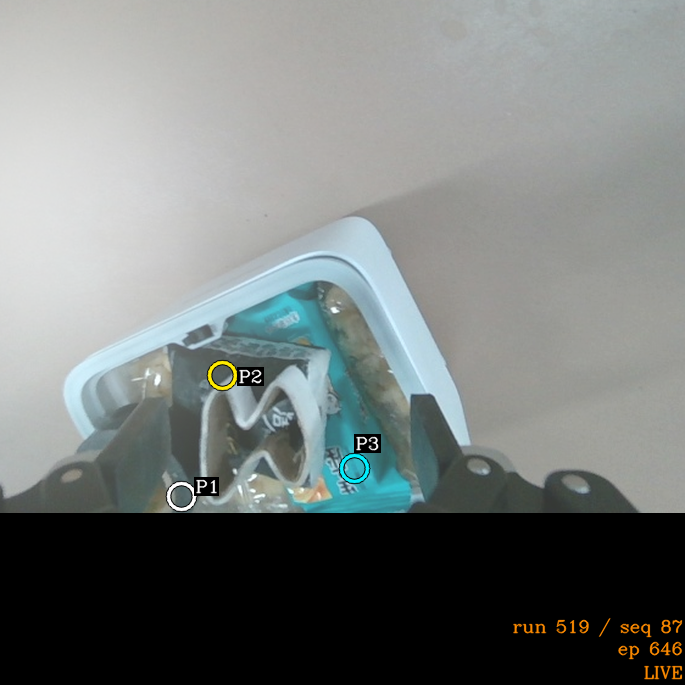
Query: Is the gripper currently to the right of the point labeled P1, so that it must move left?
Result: Yes
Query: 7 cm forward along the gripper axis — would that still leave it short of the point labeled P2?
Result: No
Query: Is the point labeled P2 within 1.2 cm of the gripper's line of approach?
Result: No
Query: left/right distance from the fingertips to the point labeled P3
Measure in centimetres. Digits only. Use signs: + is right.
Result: +2.5
